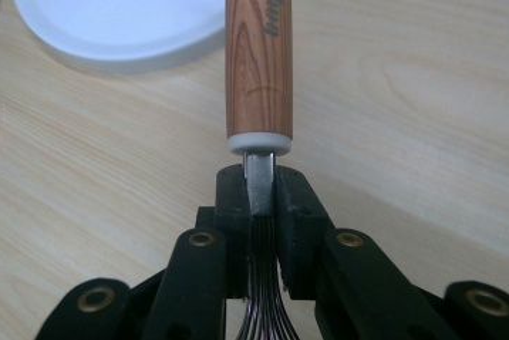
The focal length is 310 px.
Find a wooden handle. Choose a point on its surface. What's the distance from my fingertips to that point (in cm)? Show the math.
Where the fingertips would meet: at (254, 188), depth: about 11.2 cm
Wooden handle: at (258, 17), depth: about 8.8 cm
Forward = object depth - fingertip depth = 8.8 - 11.2 = -2.4 cm
Right of the fingertips: about -0.1 cm
Down from the fingertips: about -5.0 cm
Distance = sqrt(forward^2 + right^2 + down^2) = sqrt((-2.4)^2 + (-0.1)^2 + (-5.0)^2) = 5.5 cm
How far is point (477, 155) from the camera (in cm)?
14.4
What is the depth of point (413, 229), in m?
0.14
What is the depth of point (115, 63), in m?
0.18
